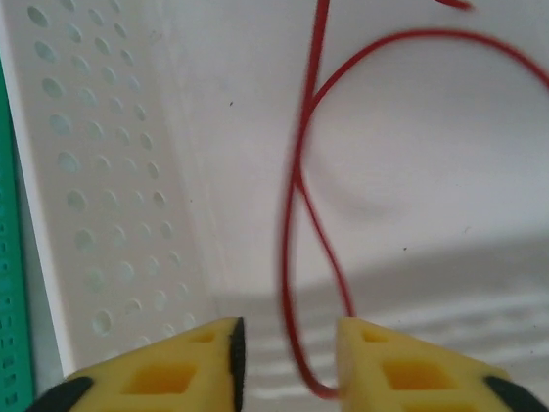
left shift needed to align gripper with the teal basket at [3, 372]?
Yes

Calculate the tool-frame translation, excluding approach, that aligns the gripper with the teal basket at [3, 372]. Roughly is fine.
Left 15 cm / down 11 cm

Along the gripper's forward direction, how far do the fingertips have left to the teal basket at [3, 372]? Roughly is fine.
8 cm

